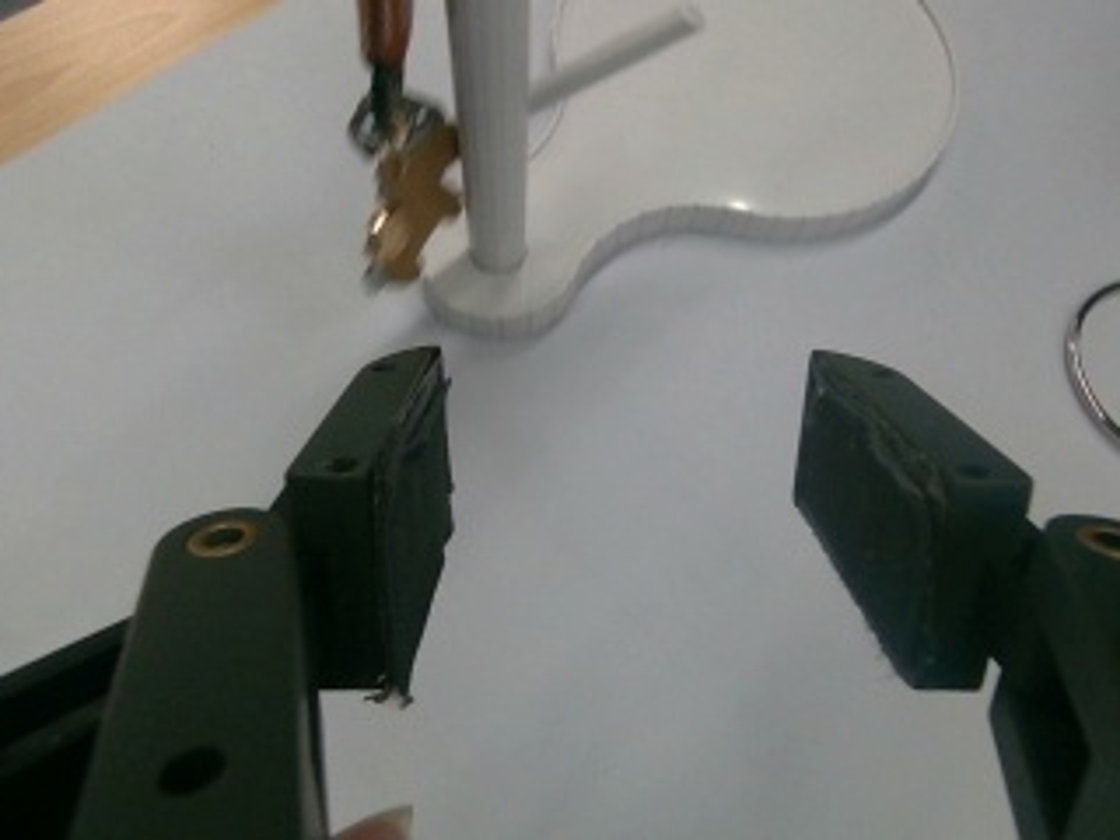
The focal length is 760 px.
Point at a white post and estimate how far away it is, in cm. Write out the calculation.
Position in the image: (481, 92)
Opposite edges: (460, 136), (526, 136)
Size in pixels = 526 − 460 = 66 px
True size ≈ 1.8 cm
Depth = focal length × true size / size in pixels = 760 × 1.8 / 66 = 20.7 cm
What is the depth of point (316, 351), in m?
0.261
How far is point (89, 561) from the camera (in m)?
0.230
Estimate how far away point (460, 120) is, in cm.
20.6
